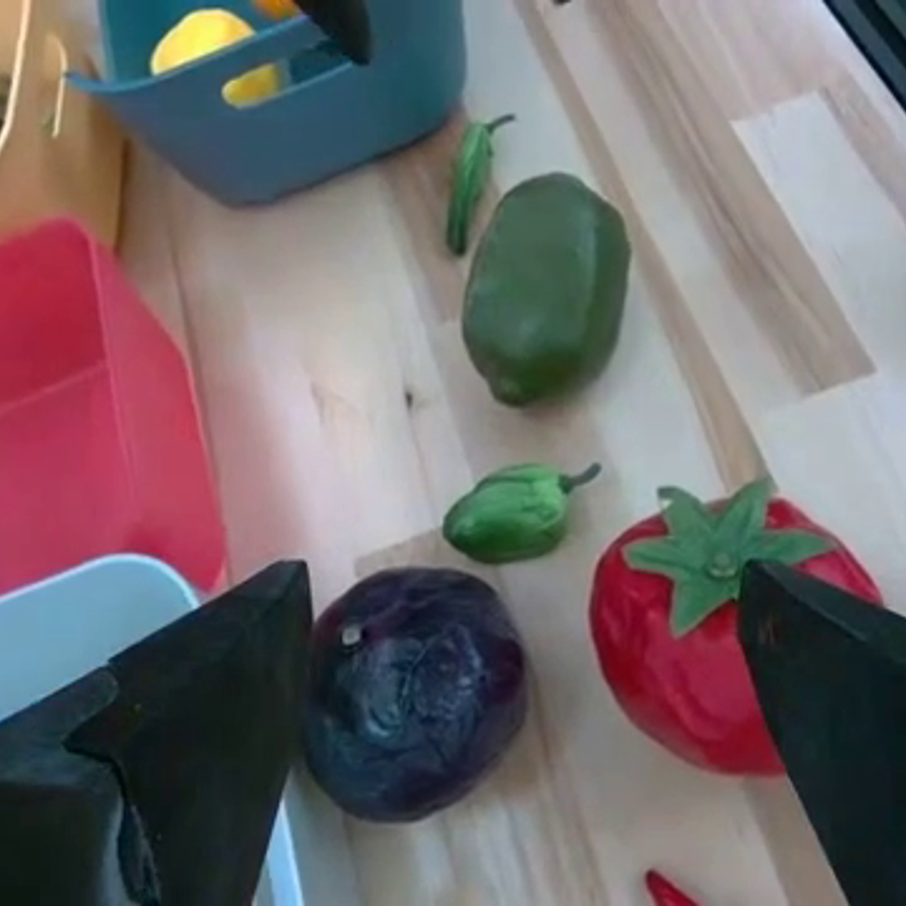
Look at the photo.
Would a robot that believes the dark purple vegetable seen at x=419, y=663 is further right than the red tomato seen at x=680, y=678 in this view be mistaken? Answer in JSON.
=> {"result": "yes"}
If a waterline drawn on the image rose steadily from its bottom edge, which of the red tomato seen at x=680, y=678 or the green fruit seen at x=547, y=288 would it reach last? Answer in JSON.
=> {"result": "the green fruit"}
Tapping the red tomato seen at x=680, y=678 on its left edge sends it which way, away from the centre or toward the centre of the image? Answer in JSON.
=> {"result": "away from the centre"}
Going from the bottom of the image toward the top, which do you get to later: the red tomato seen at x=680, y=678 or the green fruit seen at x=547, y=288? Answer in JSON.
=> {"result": "the green fruit"}
